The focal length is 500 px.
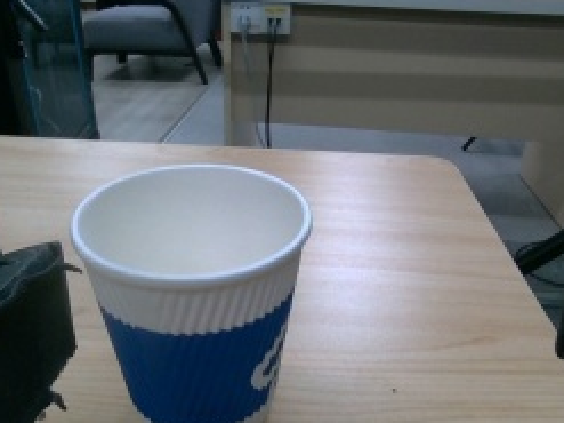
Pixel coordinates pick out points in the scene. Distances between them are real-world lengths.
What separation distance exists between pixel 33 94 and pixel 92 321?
1569 mm

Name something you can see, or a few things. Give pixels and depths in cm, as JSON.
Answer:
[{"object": "single cup", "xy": [192, 300], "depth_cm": 13.9}]

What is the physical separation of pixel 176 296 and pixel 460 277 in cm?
21.1

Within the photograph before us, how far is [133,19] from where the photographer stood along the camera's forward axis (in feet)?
9.948

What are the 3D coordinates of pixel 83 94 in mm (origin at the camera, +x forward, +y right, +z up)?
(1987, -797, 466)

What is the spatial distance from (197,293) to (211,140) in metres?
2.226

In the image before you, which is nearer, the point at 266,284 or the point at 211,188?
the point at 266,284

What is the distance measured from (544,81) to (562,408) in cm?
146.6

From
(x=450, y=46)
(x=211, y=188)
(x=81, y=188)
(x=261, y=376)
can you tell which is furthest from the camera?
(x=450, y=46)

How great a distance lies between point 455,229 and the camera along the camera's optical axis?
0.349 metres

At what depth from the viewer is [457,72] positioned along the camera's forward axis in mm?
1461

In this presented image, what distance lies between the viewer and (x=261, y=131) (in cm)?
162.5

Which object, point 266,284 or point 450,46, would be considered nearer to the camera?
point 266,284

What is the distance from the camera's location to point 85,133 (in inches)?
80.16

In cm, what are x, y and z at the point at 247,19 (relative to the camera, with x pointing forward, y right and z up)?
(141.3, -9.7, 53.8)

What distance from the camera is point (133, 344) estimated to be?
0.154m

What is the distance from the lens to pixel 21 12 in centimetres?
144.9

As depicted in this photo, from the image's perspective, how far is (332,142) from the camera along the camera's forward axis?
2366mm
